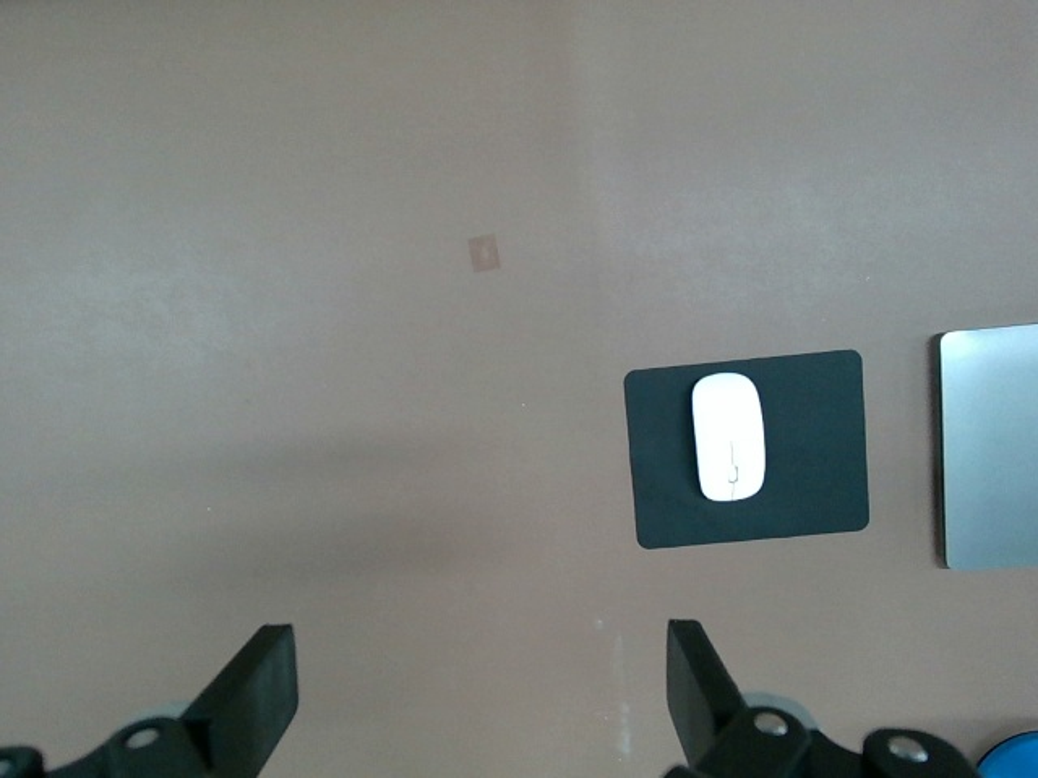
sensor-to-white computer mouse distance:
54.0 cm
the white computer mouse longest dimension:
11.1 cm
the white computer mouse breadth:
5.7 cm
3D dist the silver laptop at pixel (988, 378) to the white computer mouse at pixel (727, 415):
22.7 cm
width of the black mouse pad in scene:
20.5 cm
